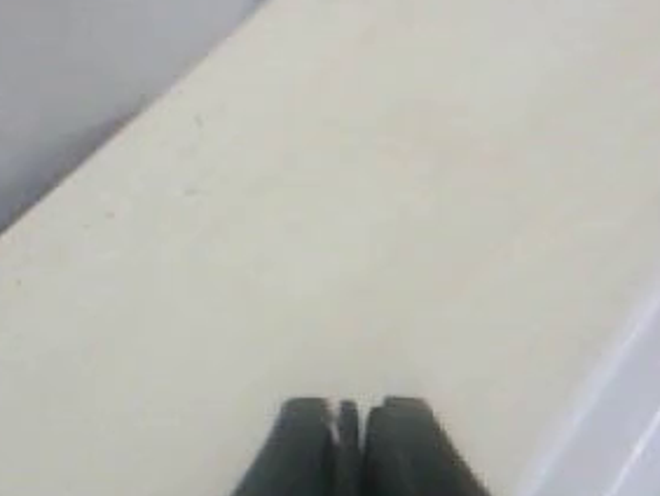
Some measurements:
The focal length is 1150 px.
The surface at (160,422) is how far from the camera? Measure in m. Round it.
~0.36 m
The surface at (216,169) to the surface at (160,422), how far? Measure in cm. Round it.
~10 cm
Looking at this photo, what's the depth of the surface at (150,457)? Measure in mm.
~355 mm
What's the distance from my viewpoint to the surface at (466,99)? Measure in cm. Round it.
~39 cm
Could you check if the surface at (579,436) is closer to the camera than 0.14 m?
No
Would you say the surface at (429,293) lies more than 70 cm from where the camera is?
No
